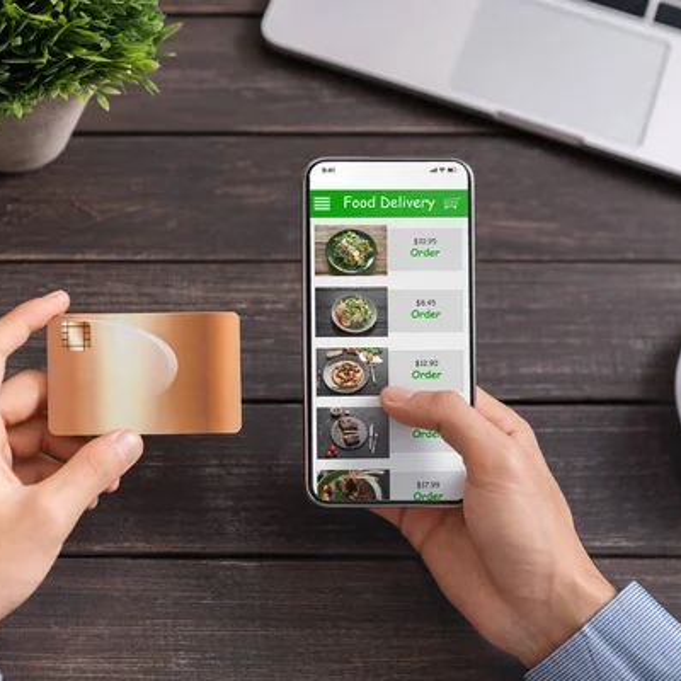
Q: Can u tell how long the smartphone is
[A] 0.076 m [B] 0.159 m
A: B
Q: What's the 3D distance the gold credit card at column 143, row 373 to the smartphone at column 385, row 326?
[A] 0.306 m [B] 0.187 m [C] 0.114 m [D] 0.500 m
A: C
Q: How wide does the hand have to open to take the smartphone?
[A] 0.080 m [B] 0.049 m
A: A
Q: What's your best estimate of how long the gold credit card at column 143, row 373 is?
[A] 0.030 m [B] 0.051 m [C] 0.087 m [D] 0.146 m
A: C
